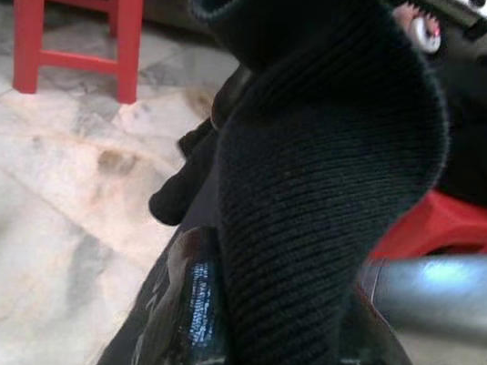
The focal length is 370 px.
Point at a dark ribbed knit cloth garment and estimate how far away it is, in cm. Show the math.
Pixel: (330, 147)
Opposite edges: (218, 212), (427, 189)
Apparent size = sqrt((427 - 218)^2 + (212 - 189)^2) = 210 px
Actual size ≈ 3.5 cm
Depth = focal length * actual size / apparent size = 370 * 3.5 / 210 = 6.2 cm
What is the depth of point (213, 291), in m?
0.060
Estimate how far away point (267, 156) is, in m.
0.063
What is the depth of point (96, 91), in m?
1.078
